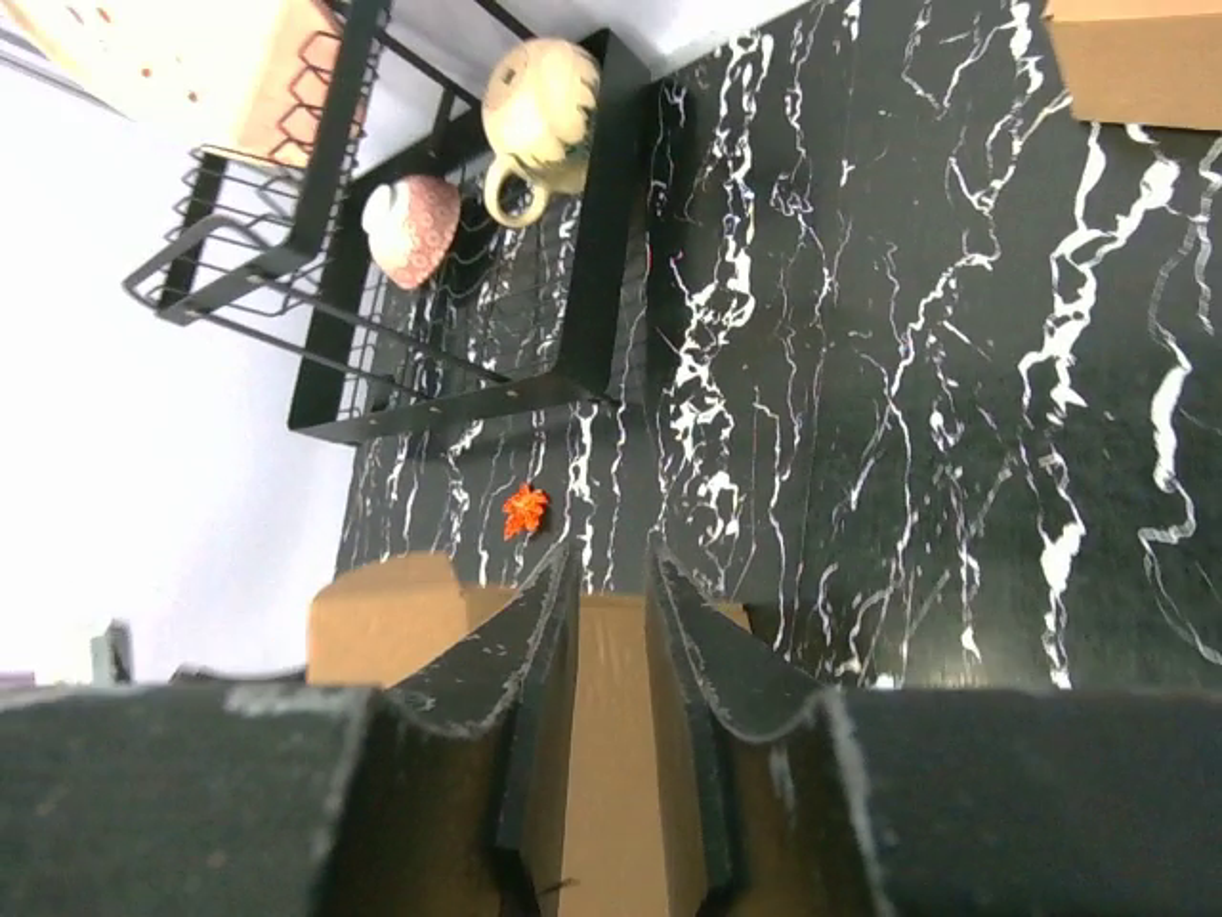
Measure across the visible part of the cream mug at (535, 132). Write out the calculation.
Real size ≈ 8.1 cm
Endpoints: (483, 126), (589, 140)
Apparent size = √((589 − 483)² + (140 − 126)²) = 107 px
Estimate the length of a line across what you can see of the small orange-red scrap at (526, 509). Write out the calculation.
Real size ≈ 3.8 cm
Endpoints: (526, 484), (526, 532)
Apparent size = 532 − 484 = 48 px
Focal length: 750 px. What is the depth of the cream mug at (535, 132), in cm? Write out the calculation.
Depth = focal length × real size / apparent size = 750 × 8.1 / 107 = 56.8 cm
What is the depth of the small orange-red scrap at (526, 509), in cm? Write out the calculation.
Depth = focal length × real size / apparent size = 750 × 3.8 / 48 = 59.4 cm
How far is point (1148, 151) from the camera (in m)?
0.32
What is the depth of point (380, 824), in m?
0.04
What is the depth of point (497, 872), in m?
0.06
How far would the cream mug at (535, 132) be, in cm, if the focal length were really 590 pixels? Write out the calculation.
Depth = focal length × real size / apparent size = 590 × 8.1 / 107 = 44.7 cm
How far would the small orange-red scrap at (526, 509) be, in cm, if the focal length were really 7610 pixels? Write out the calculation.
Depth = focal length × real size / apparent size = 7610 × 3.8 / 48 = 602.5 cm
